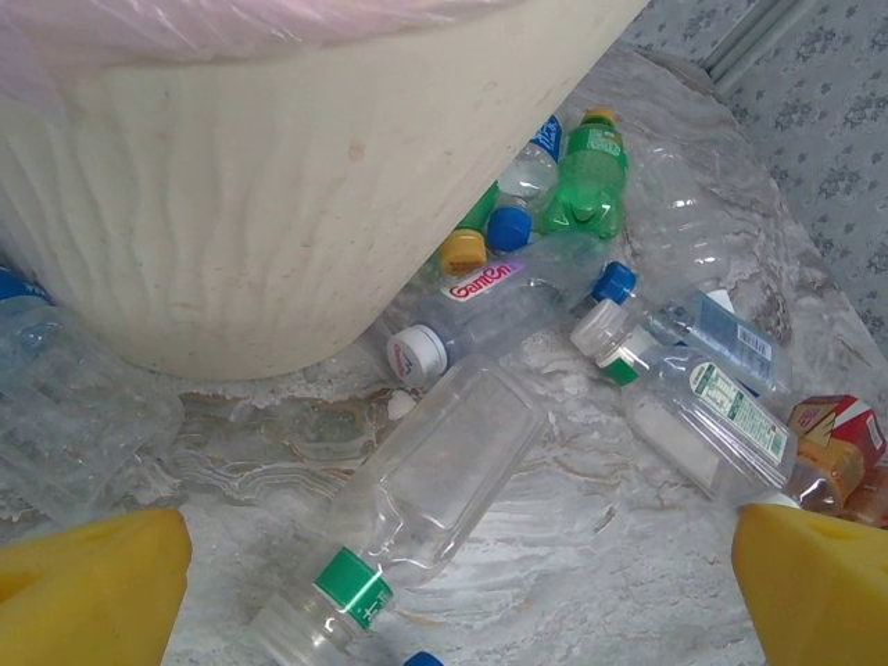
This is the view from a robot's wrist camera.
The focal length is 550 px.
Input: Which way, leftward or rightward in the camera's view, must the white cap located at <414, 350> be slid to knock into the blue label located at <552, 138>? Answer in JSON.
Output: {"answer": "rightward"}
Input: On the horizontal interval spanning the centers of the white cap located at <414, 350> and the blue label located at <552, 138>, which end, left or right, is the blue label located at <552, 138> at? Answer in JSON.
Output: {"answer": "right"}
